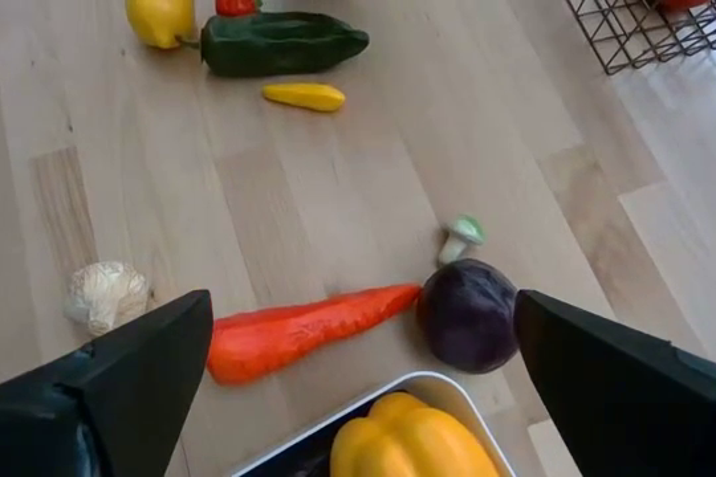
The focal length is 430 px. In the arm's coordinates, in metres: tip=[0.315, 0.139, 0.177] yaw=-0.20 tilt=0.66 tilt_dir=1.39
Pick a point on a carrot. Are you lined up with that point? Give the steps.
Carrot: pixel (309, 331)
Where the gripper would land if lowered straight down: (350, 349)
Offset right in the image ≈ -0.025 m
Offset up in the image ≈ 0.009 m
Image right, in the arm's axes = (cos(yaw), sin(yaw)) = (cos(-0.20), sin(-0.20)) = (0.980, -0.199)
Image up, in the arm's axes = (-sin(yaw), cos(yaw)) = (0.199, 0.980)
Move = offset right · image right + offset up · image up = -0.025 · (0.980, -0.199) + 0.009 · (0.199, 0.980) = (-0.023, 0.014) m
Target = tip + move = (0.315, 0.139) + (-0.023, 0.014) = (0.292, 0.153) m
Distance to move = √((-0.023)² + 0.014²) = 0.027 m
Lined up (within 0.02 m)? 0.027 ≥ 0.02, so no
